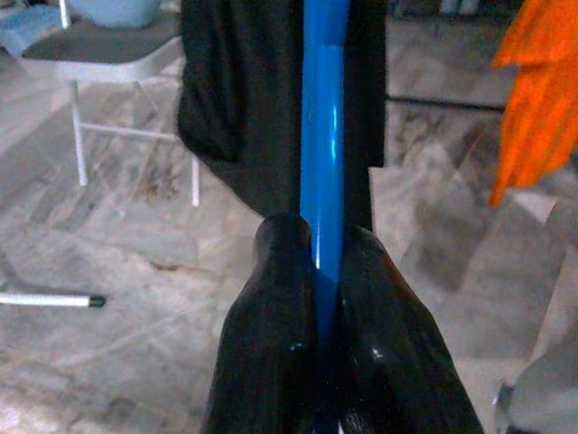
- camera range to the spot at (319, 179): 3.3 inches
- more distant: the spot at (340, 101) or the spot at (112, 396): the spot at (112, 396)
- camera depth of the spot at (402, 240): 35.4 inches
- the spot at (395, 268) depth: 2.9 inches
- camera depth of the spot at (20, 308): 33.8 inches
